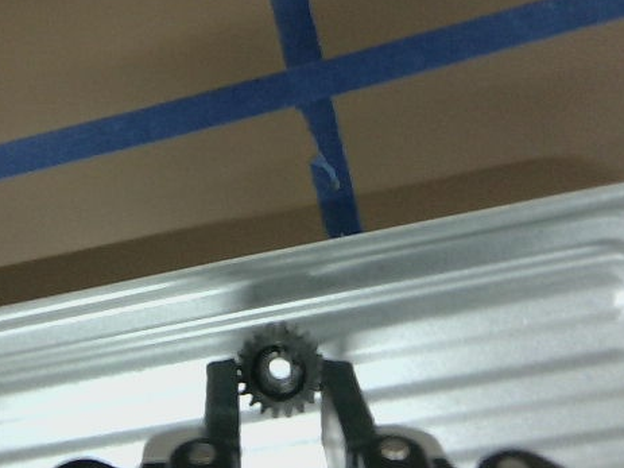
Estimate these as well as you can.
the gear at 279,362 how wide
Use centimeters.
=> 2.0 centimeters
